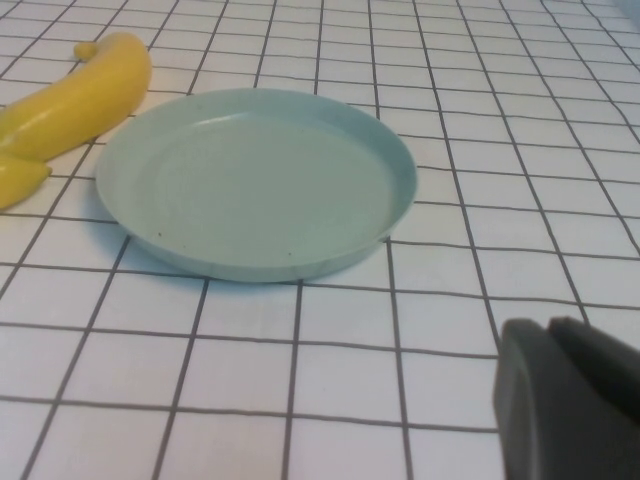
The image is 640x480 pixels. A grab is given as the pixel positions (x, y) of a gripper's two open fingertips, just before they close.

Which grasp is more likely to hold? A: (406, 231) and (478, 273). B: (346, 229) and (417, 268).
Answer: B

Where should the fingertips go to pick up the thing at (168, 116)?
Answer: [[357, 210], [438, 236]]

